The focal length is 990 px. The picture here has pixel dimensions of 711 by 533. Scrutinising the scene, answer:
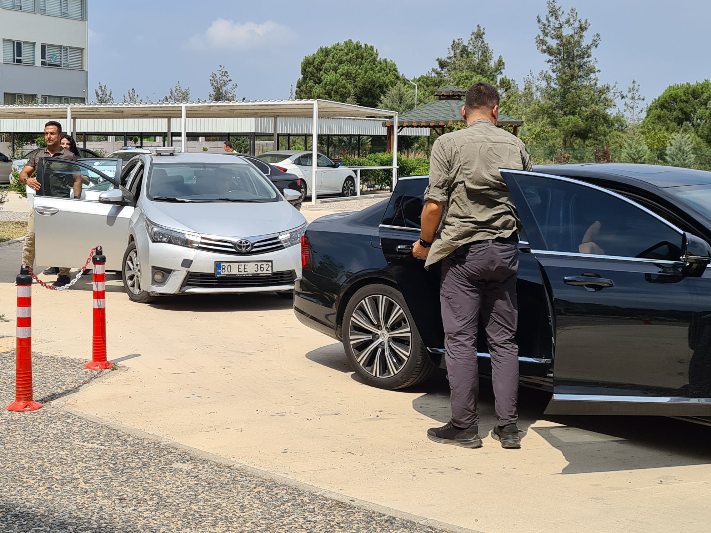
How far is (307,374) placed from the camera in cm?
763

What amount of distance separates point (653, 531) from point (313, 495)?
154 centimetres

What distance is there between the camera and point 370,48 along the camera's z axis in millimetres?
73617

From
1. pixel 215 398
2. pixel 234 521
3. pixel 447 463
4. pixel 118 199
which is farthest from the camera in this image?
pixel 118 199

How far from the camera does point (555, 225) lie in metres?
6.03

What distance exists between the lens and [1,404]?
6.49 metres

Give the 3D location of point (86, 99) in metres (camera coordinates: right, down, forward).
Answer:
(-15.19, -9.44, 54.82)

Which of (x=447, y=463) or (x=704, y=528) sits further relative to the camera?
(x=447, y=463)

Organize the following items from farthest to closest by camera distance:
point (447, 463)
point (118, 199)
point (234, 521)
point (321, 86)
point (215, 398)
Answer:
point (321, 86) → point (118, 199) → point (215, 398) → point (447, 463) → point (234, 521)

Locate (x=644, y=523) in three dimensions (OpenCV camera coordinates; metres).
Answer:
(1.30, 1.16, 4.67)

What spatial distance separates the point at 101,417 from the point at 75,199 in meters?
6.12

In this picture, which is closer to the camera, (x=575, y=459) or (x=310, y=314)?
(x=575, y=459)

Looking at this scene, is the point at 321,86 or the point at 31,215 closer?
the point at 31,215

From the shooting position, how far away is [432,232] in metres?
5.81

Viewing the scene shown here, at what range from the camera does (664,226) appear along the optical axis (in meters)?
5.62

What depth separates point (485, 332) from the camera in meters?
6.08

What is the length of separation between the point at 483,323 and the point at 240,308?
208 inches

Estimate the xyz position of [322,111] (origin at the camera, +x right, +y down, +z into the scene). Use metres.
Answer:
(-1.08, -5.04, 32.17)

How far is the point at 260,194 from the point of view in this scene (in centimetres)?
1163

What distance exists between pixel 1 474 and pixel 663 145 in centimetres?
5182

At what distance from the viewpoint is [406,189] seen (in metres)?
7.17

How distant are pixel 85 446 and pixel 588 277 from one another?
296cm

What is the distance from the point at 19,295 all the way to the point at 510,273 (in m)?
3.09
